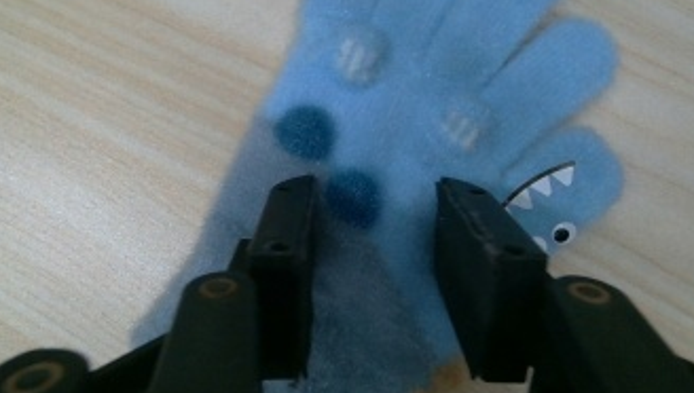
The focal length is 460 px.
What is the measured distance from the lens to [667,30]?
0.111 meters

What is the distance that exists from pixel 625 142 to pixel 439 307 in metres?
0.063

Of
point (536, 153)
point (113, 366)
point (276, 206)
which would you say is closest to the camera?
point (113, 366)

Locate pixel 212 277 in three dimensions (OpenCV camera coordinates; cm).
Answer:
(-2.0, 1.2, 6.9)

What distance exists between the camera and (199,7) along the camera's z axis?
0.369 feet

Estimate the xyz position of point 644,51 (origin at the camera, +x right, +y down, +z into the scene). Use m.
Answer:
(0.071, -0.035, 0.111)

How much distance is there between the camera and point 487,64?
104 millimetres

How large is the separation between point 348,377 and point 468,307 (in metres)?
0.041

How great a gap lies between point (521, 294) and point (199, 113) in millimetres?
84

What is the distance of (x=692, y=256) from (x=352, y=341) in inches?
3.29

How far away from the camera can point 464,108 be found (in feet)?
0.335

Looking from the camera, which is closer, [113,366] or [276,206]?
[113,366]

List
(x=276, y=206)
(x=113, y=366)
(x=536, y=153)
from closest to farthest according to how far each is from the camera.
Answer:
(x=113, y=366) → (x=276, y=206) → (x=536, y=153)

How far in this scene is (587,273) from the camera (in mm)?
113

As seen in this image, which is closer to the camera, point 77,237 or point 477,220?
point 477,220

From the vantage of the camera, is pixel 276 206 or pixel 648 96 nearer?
pixel 276 206

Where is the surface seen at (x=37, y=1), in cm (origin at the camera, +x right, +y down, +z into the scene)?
(-8.0, -5.1, 11.3)

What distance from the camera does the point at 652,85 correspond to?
11.1 cm

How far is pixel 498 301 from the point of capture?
0.069 m

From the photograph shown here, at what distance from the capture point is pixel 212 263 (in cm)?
11.2

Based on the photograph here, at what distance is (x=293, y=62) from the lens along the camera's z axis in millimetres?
105

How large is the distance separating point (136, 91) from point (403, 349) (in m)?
0.089

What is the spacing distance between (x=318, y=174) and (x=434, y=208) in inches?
1.04
